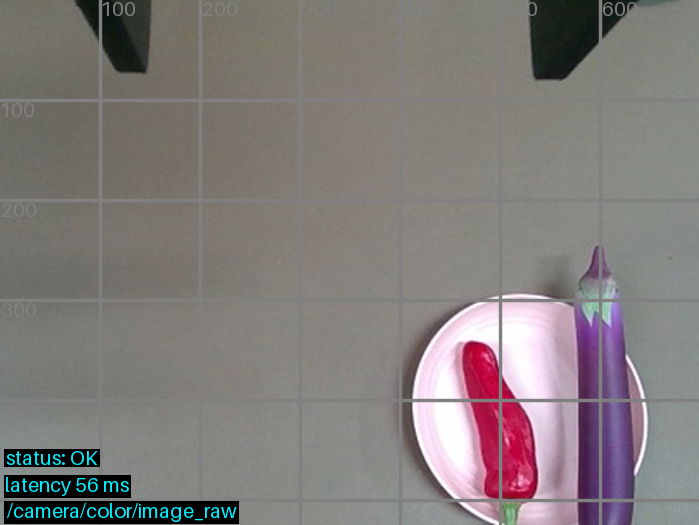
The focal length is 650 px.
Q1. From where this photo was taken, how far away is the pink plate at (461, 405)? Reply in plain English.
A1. Relative to the camera, the pink plate at (461, 405) sits at a depth of 56.8 centimeters.

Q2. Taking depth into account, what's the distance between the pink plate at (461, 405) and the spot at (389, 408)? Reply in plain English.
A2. Straight-line distance, the pink plate at (461, 405) to the spot at (389, 408): 6.2 centimeters.

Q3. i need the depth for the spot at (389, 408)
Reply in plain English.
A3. The range from the camera to the spot at (389, 408) is 56.9 centimeters.

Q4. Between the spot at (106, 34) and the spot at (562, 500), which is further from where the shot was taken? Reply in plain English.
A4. In terms of distance to the camera, between the spot at (562, 500) and the spot at (106, 34) the larger belongs to the spot at (562, 500).

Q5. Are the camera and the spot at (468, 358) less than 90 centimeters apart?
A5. yes

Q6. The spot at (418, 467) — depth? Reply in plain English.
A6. In camera coordinates, the spot at (418, 467) has a depth of 55.7 centimeters.

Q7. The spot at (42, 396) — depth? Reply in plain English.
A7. The depth at the spot at (42, 396) is 54.8 centimeters.

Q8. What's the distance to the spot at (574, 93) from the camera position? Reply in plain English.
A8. The spot at (574, 93) appears at a camera distance of 67.3 centimeters.

